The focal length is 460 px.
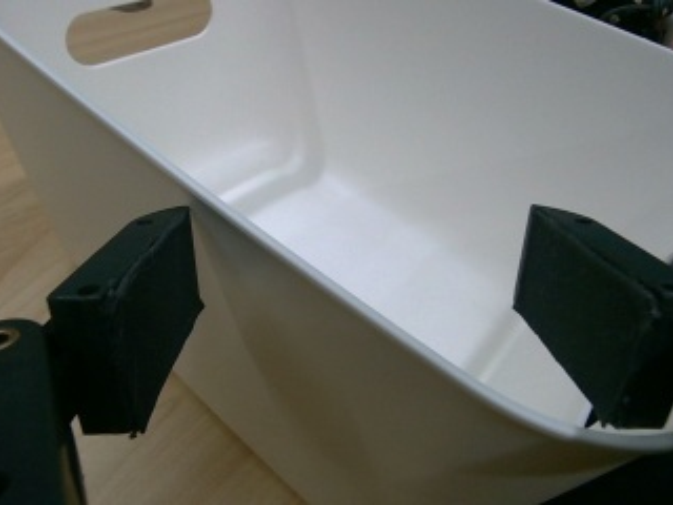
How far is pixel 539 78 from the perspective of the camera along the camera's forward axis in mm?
226

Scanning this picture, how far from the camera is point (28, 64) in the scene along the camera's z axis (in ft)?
0.43

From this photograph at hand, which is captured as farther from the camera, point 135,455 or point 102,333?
point 135,455

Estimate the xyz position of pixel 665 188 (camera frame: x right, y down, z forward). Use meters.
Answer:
(0.149, -0.029, 0.206)

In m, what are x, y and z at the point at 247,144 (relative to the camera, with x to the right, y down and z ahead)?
(-0.059, -0.071, 0.300)

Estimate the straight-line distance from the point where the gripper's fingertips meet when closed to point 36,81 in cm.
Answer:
10.8

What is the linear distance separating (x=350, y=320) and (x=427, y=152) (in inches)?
8.26

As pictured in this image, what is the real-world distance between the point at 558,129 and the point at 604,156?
0.03 meters

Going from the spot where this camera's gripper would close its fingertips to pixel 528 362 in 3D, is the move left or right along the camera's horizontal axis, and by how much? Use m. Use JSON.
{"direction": "right", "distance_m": 0.092}

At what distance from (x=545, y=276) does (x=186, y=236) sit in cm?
7.6

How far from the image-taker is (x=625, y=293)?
73mm

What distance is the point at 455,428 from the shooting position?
0.08 metres

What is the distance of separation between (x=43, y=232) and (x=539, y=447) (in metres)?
0.28

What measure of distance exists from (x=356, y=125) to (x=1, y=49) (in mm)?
193

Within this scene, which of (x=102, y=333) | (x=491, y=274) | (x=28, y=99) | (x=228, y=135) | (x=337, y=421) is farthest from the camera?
(x=228, y=135)

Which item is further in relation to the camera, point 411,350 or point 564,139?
point 564,139

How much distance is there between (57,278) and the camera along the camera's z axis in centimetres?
24.2

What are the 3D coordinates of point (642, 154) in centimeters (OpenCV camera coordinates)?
(14.1, -4.5, 21.0)

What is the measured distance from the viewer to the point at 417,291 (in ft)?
0.83

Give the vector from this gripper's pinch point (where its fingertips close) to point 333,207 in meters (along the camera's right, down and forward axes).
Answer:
(-0.006, -0.024, 0.184)

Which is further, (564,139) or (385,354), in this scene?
(564,139)

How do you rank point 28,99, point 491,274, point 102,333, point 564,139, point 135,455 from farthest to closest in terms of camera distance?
point 491,274
point 564,139
point 135,455
point 28,99
point 102,333

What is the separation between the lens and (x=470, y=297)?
25.2 cm

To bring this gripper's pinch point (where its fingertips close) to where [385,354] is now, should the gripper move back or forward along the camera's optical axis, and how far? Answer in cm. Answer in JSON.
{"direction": "back", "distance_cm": 2.8}

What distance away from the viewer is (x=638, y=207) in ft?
0.70

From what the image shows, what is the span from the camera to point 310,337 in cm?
9.6

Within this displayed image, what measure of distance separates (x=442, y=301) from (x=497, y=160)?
83 millimetres
